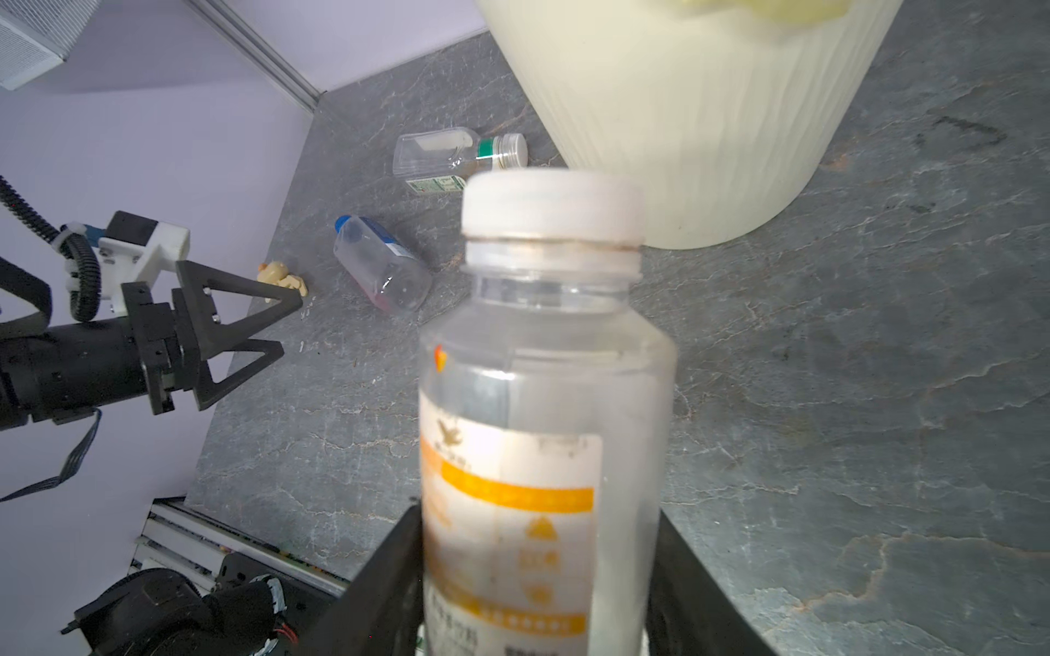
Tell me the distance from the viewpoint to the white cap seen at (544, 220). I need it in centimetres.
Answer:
~6.7 cm
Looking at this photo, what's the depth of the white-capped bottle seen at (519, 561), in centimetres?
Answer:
~6.4 cm
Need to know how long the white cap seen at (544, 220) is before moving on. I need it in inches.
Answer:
~1.4 in
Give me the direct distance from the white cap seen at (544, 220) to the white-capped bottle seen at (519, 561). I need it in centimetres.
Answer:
~5.7 cm
